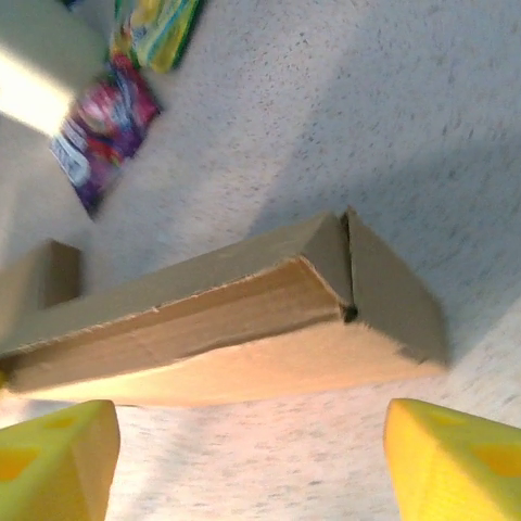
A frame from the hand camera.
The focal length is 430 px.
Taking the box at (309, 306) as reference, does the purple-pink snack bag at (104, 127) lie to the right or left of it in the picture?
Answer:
Left.
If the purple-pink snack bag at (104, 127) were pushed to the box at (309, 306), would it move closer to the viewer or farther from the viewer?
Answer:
Closer.
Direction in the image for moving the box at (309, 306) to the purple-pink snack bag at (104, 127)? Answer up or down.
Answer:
Up.
